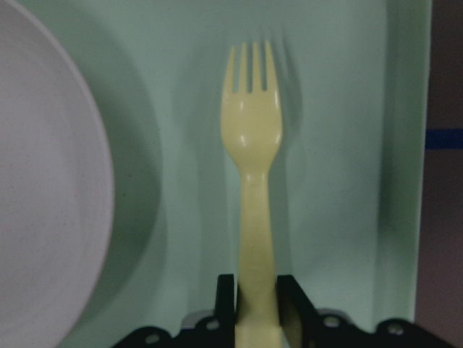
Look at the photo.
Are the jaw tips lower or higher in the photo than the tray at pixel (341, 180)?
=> Lower
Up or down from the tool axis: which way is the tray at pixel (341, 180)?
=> Up
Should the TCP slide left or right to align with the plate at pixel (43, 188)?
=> Left
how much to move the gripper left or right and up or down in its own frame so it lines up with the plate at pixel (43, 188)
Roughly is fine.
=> 11 centimetres left / 5 centimetres up
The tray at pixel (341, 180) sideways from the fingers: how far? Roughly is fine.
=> 4 centimetres right
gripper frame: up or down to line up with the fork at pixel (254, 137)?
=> Up
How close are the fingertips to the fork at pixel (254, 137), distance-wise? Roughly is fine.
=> 8 centimetres
